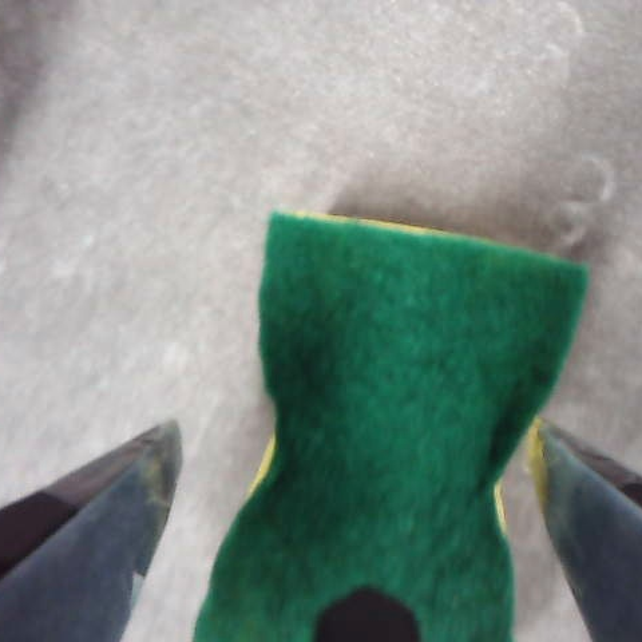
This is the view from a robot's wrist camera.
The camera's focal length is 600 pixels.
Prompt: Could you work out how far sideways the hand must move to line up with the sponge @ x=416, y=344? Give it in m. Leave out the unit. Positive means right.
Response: +0.012

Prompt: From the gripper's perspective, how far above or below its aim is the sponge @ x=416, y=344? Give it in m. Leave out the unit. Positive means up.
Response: +0.023

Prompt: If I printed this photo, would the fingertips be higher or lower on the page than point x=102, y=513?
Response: higher

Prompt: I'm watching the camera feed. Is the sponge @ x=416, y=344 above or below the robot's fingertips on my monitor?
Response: above

